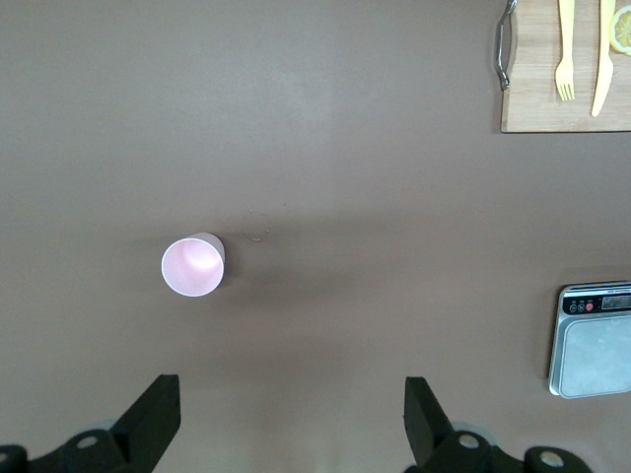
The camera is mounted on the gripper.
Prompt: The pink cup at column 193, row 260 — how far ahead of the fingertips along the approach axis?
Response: That'd be 38.7 cm.

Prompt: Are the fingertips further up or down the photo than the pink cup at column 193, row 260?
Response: The fingertips are further down in the photo.

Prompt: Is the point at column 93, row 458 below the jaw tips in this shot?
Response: Yes.

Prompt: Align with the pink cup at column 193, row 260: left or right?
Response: Left, that's it.

